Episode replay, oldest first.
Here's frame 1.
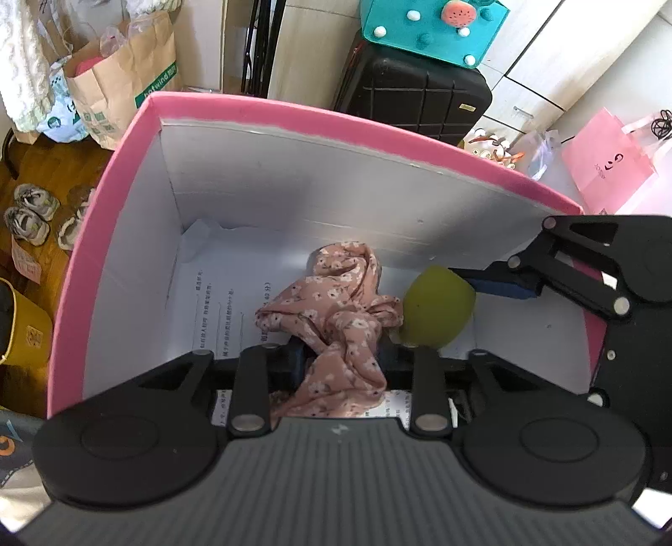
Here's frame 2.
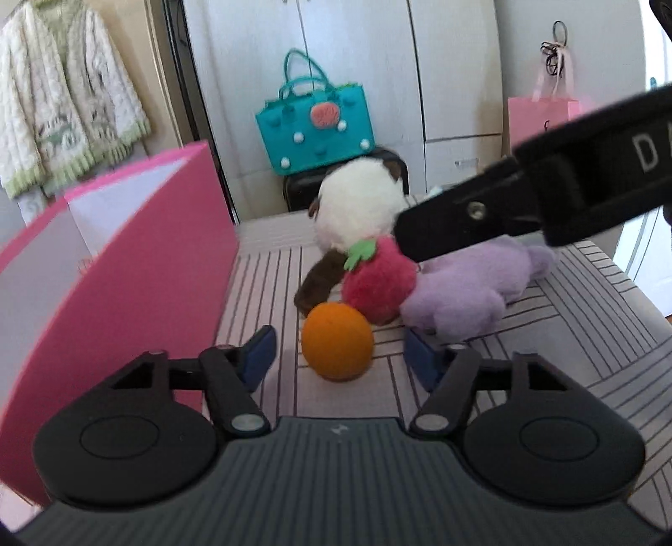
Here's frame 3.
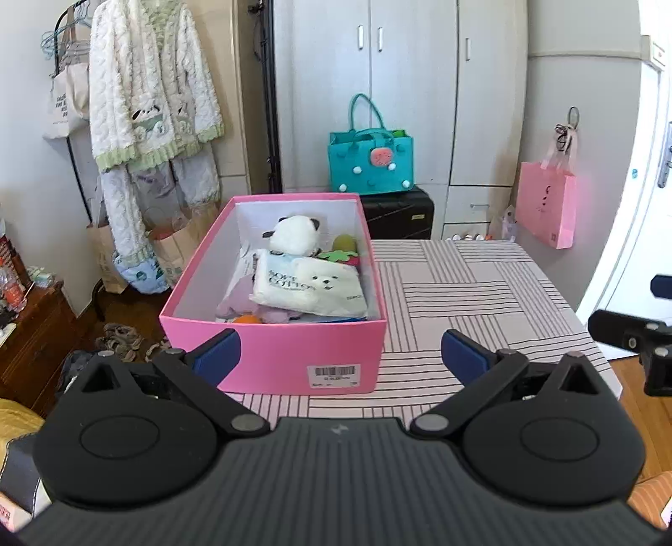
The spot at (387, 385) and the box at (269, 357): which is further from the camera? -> spot at (387, 385)
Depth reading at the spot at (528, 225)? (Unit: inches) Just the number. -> 41.9
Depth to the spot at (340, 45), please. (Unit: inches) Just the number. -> 37.1
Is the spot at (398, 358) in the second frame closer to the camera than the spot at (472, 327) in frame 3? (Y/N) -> Y
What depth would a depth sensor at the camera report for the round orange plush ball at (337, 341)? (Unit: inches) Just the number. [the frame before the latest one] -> 6.2
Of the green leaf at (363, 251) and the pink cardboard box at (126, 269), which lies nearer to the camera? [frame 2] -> pink cardboard box
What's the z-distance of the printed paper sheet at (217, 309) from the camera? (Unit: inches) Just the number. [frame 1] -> 6.3
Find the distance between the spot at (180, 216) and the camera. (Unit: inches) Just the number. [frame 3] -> 45.5
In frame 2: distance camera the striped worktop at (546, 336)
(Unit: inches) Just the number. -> 6.5
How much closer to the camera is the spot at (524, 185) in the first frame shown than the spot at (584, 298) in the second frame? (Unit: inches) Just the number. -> 2.4
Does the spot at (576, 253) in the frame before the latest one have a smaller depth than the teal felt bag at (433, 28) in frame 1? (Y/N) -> Y
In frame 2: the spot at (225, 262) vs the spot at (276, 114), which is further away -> spot at (276, 114)
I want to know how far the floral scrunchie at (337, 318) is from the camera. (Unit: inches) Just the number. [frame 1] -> 4.9
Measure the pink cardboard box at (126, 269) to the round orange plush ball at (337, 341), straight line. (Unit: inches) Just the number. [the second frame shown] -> 4.3
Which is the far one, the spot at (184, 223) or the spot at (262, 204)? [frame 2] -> spot at (262, 204)
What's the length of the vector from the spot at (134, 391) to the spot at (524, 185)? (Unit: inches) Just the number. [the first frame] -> 6.4
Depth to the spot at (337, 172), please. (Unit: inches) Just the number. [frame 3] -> 40.5
